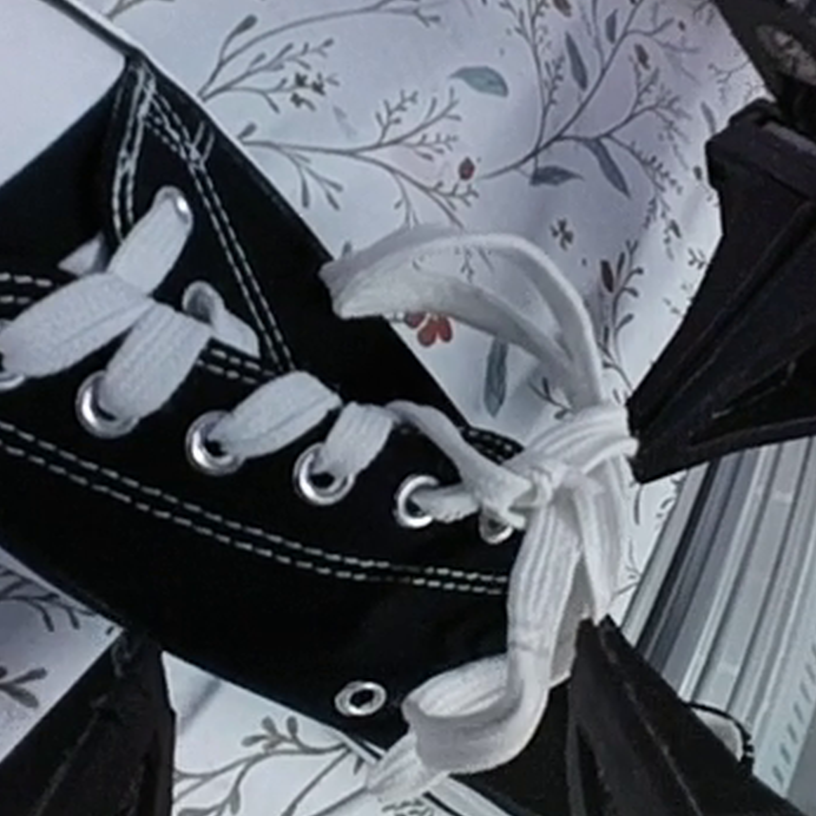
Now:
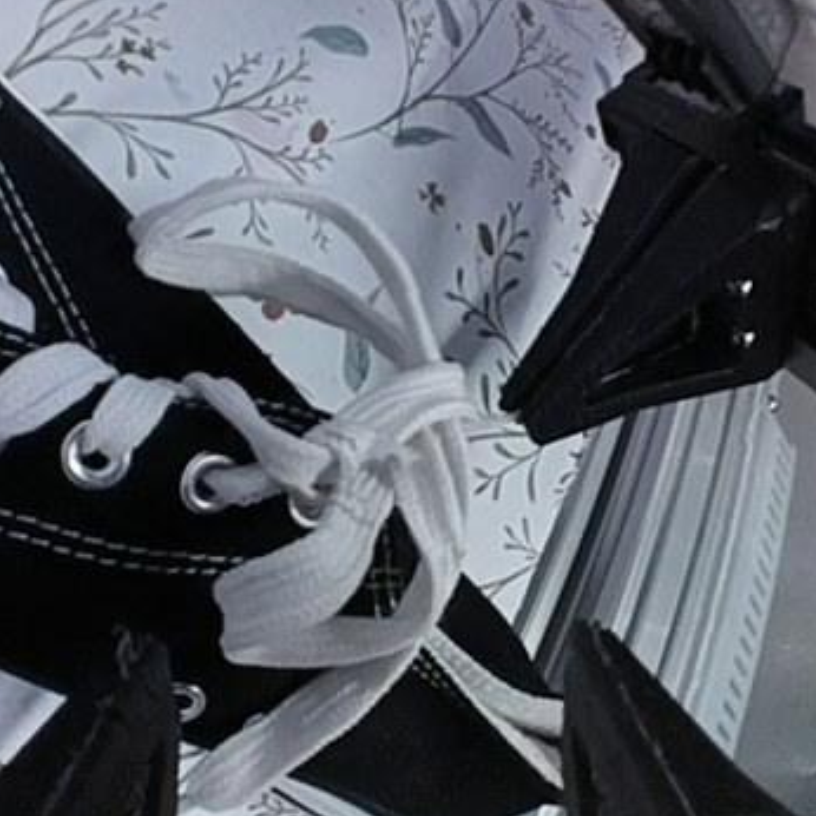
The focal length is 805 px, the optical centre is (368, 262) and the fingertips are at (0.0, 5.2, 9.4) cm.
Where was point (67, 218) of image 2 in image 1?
[272, 250]
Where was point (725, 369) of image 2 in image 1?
out of view
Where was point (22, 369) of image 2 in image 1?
[264, 395]
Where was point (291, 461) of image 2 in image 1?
[496, 486]
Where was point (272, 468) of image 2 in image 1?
[478, 492]
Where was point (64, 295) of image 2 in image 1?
[271, 323]
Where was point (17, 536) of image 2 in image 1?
[243, 546]
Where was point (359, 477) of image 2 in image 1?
[551, 503]
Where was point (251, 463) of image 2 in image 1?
[455, 485]
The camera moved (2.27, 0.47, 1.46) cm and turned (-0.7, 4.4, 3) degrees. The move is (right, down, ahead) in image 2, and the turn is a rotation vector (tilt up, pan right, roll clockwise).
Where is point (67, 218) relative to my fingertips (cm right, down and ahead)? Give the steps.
Same point in image 1: (272, 250)
Lens distortion: too large to triangulate
Depth ≈ 13.2 cm
Right of the camera ≈ -5.2 cm
Down from the camera ≈ -0.8 cm
Offset = (right, down, depth) - fingertips = (-5.2, -0.8, 13.2) - (0.0, 5.2, 9.4) = (-5.2, -6.0, 3.8) cm
Between the fingers? no
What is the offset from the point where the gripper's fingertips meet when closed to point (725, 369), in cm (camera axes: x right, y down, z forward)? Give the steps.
Same point in image 1: out of view, so can't triangulate
Depth ≈ 20.0 cm
Right of the camera ≈ 9.5 cm
Down from the camera ≈ 2.8 cm
Offset = (right, down, depth) - fingertips = (9.5, 2.8, 20.0) - (0.0, 5.2, 9.4) = (9.5, -2.4, 10.6) cm
Between the fingers? no
